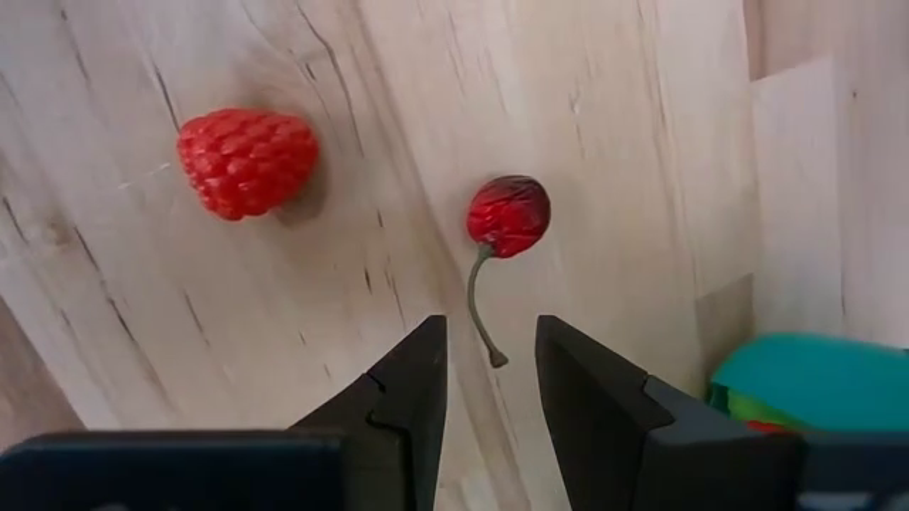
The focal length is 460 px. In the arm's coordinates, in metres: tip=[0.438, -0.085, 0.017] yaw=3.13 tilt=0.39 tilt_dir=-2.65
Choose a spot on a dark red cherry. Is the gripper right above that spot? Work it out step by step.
Dark red cherry: pixel (507, 213)
Where the gripper would land: (460, 309)
Gap right in the picture ≈ 0.007 m
Gap up in the picture ≈ 0.029 m
Picture right, in the arm's axes = (cos(yaw), sin(yaw)) = (cos(3.13), sin(3.13)) = (-1.000, 0.012)
Picture up, in the arm's axes = (-sin(yaw), cos(yaw)) = (-0.012, -1.000)
Move = gap right × picture right + gap up × picture up = 0.007 × (-1.000, 0.012) + 0.029 × (-0.012, -1.000) = (-0.007, -0.029) m
Target = tip + move = (0.438, -0.085) + (-0.007, -0.029) = (0.431, -0.114) m
Length of the move = √((-0.007)² + (-0.029)²) = 0.030 m
Lined up (within 0.02 m)? 0.030 ≥ 0.02, so no
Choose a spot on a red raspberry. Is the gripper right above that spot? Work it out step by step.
Red raspberry: pixel (245, 161)
Where the gripper would land: (460, 309)
Gap right in the picture ≈ -0.053 m
Gap up in the picture ≈ 0.041 m
Picture right, in the arm's axes = (cos(yaw), sin(yaw)) = (cos(3.13), sin(3.13)) = (-1.000, 0.012)
Picture up, in the arm's axes = (-sin(yaw), cos(yaw)) = (-0.012, -1.000)
Move = gap right × picture right + gap up × picture up = -0.053 × (-1.000, 0.012) + 0.041 × (-0.012, -1.000) = (0.053, -0.042) m
Target = tip + move = (0.438, -0.085) + (0.053, -0.042) = (0.491, -0.127) m
Length of the move = √(0.053² + (-0.042)²) = 0.068 m
Lined up (within 0.02 m)? 0.068 ≥ 0.02, so no
